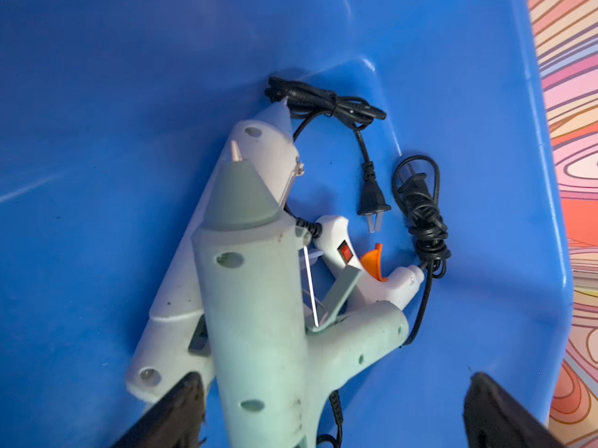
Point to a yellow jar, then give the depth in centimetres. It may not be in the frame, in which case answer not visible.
not visible
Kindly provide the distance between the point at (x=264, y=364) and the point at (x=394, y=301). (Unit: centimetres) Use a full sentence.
In the real scene, the point at (x=264, y=364) and the point at (x=394, y=301) are separated by 16.9 cm, point to point.
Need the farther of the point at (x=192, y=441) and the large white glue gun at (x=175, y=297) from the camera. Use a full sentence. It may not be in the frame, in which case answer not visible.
From the camera's viewpoint, the farther of the point at (x=192, y=441) and the large white glue gun at (x=175, y=297) is the large white glue gun at (x=175, y=297).
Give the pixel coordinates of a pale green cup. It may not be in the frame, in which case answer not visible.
not visible
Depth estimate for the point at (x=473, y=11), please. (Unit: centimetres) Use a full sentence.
The distance from the camera to the point at (x=473, y=11) is 20.7 cm.
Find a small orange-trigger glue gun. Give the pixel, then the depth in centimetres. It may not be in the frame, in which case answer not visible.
(x=340, y=248), 23.1 cm
